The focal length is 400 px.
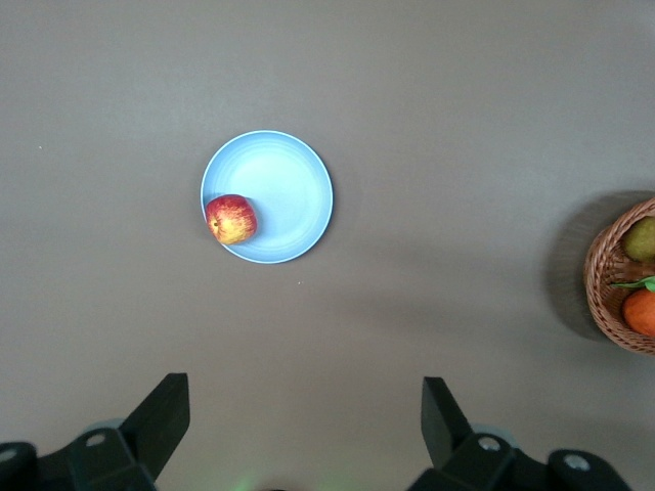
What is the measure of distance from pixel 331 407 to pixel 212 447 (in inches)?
8.69

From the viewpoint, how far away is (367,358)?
0.65 m

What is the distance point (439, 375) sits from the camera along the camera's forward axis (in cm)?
65.4

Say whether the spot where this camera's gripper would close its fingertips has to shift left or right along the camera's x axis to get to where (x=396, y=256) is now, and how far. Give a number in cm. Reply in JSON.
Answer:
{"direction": "right", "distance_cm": 11.4}

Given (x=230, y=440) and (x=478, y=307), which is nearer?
(x=478, y=307)

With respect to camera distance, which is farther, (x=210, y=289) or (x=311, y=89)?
(x=210, y=289)

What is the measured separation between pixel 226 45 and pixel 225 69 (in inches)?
1.30

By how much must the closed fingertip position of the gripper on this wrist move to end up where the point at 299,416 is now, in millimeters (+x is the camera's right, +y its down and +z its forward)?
(-43, 222, 507)

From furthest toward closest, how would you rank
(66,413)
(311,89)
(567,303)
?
(66,413), (567,303), (311,89)

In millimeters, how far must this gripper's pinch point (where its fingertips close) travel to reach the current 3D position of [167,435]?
55

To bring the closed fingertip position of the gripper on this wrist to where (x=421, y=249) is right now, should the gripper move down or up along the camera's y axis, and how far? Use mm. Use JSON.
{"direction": "up", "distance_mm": 63}

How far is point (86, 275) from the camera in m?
0.64

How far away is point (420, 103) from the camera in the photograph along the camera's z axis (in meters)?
0.59

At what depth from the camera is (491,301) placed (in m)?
0.63

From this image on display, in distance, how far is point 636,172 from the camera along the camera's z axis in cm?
59.9

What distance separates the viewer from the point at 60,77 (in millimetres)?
591

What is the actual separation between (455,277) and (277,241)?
28.7cm

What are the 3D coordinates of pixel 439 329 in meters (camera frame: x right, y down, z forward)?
(0.176, 0.130, 0.642)

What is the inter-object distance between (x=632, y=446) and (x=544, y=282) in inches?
12.93

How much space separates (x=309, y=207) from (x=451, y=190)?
0.720ft

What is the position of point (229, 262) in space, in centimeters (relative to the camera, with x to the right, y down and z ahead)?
(-16.0, 2.0, 63.1)

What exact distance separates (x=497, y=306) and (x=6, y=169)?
80.4cm

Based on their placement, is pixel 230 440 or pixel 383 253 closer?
pixel 383 253

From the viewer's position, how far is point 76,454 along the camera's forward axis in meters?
0.10

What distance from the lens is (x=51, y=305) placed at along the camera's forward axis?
0.65 m

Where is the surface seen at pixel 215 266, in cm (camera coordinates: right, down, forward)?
(-18.4, 2.7, 63.3)

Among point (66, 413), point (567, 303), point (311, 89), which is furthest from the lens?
point (66, 413)
